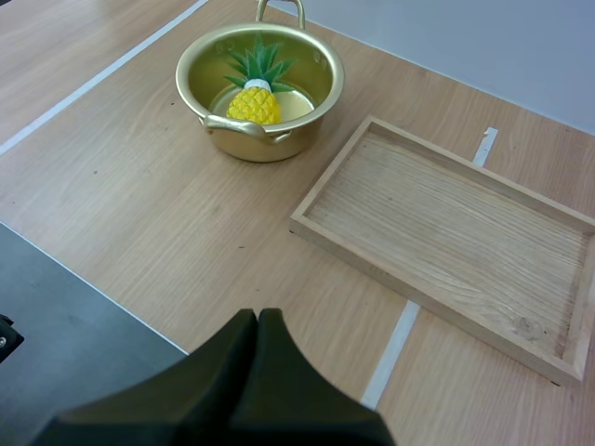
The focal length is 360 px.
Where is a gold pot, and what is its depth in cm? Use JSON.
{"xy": [317, 74], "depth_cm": 39.8}
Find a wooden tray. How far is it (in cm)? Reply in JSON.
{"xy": [493, 255], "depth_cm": 33.4}
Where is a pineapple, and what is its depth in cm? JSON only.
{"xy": [255, 104], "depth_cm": 35.2}
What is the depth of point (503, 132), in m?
0.425
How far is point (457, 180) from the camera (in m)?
0.375
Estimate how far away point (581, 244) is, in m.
0.342
